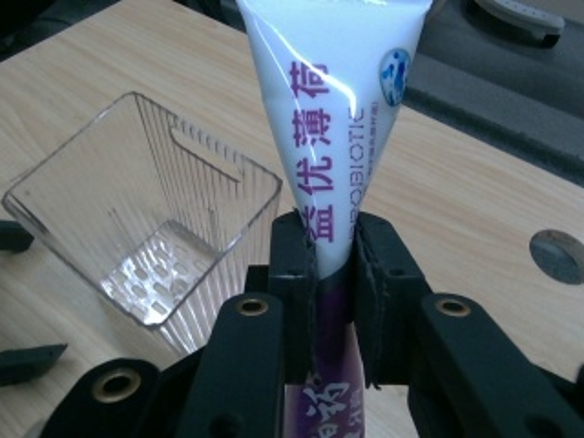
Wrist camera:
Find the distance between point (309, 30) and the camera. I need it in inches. The depth is 2.8 inches.
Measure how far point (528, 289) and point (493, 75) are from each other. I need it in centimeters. About 133.9 centimeters, straight-line.
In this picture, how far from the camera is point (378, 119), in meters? It's about 0.078 meters away.
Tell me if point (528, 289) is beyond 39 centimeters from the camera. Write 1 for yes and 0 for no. 0
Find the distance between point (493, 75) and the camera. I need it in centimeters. About 138.7 centimeters.
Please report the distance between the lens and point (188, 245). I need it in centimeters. Point (188, 245) sits about 29.7 centimeters away.
